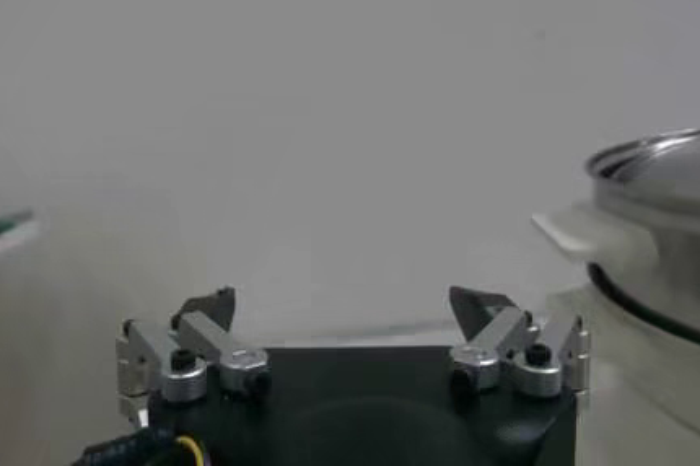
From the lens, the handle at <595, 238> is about 29 centimetres away.
